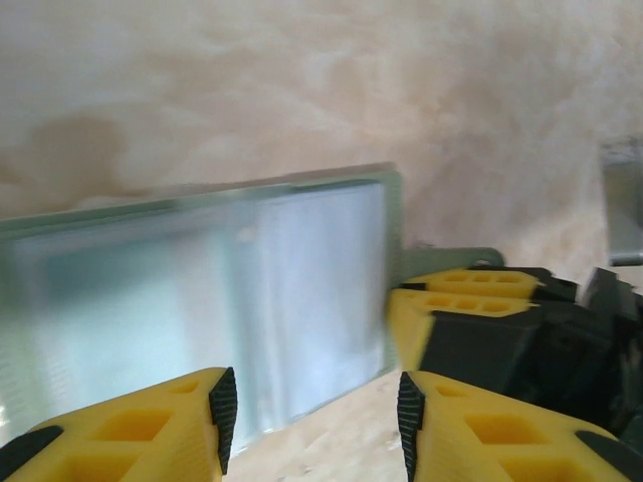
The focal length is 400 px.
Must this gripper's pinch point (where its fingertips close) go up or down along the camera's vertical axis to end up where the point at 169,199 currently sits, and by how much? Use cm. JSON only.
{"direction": "up", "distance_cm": 4.9}

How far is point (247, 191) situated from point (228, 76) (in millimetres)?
39

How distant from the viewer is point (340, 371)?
183 mm

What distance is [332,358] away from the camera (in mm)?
178

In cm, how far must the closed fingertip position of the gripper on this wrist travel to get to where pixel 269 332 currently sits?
6.4

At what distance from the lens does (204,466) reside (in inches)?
2.80

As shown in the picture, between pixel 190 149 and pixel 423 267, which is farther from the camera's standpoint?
pixel 423 267

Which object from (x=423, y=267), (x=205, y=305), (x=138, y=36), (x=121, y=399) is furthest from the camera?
(x=423, y=267)

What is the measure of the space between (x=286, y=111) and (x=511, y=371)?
12.6cm

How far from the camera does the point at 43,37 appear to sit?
103 mm

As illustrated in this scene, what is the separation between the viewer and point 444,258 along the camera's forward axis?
8.16 inches

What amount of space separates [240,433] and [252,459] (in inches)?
0.91

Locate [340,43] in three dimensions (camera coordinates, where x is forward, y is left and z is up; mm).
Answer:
(155, -10, 79)

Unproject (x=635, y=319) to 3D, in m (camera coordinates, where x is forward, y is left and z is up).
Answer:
(0.141, -0.116, -0.027)

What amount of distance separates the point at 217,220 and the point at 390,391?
14.0cm

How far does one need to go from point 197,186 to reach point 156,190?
1.4 centimetres

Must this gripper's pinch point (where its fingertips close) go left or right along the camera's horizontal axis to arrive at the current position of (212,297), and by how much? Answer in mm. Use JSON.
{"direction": "left", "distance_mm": 37}

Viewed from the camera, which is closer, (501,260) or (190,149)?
(190,149)

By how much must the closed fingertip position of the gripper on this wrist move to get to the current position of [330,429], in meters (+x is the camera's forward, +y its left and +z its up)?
(0.100, -0.007, -0.057)

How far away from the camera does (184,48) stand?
123 mm

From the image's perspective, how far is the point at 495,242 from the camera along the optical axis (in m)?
0.247

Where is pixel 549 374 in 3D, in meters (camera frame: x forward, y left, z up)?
(0.141, -0.084, -0.047)

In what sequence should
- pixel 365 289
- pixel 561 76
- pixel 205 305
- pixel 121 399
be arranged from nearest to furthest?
pixel 121 399, pixel 205 305, pixel 365 289, pixel 561 76

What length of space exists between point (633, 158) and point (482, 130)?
106 mm

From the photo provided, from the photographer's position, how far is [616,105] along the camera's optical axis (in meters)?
0.309

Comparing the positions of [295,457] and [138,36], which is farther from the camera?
[295,457]

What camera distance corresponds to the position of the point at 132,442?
0.195 ft
